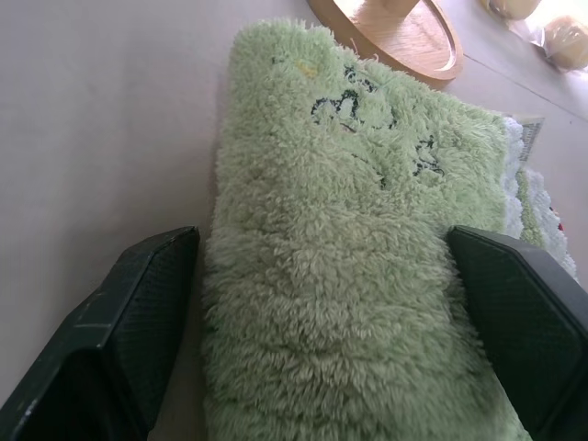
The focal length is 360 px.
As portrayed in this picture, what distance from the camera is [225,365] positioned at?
0.08m

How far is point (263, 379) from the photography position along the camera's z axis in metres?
0.07

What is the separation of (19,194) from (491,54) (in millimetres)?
352

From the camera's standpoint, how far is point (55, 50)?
104 mm

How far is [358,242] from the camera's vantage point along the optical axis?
0.08 meters

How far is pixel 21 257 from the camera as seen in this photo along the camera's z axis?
0.08m

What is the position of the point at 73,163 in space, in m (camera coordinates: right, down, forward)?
(-0.056, -0.015, 0.093)

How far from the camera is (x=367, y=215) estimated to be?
90 millimetres

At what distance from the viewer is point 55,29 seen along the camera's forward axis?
10.7cm

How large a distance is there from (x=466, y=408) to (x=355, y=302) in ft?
0.11

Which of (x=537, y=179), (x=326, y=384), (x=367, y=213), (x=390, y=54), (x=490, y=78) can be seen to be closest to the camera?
(x=326, y=384)

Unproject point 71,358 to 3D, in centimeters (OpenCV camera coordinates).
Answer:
(-3.4, 2.1, 5.5)

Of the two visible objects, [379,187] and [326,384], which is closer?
[326,384]

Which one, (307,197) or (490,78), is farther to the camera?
(490,78)

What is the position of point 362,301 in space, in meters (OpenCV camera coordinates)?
(0.014, 0.017, 0.077)

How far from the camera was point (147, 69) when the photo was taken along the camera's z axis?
11.7cm

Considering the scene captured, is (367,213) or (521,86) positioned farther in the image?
(521,86)

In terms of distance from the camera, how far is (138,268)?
0.07 metres

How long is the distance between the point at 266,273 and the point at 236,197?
20 mm

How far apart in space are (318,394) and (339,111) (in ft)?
0.24

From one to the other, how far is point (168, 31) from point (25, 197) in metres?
0.08

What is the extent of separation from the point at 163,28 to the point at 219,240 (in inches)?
3.54

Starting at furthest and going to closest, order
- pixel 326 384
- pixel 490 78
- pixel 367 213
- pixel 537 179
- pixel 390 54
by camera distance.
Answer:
pixel 490 78, pixel 390 54, pixel 537 179, pixel 367 213, pixel 326 384
